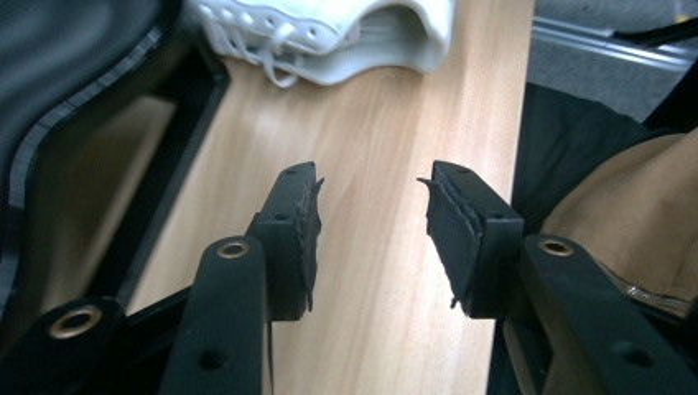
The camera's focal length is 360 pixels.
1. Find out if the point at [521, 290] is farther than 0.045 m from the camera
Yes
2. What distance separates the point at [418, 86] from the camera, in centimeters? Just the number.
30.5
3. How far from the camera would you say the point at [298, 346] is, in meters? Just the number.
0.242
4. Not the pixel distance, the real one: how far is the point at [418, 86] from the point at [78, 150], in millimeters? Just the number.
244
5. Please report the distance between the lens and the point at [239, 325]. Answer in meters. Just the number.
0.056
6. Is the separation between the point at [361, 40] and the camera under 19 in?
Yes
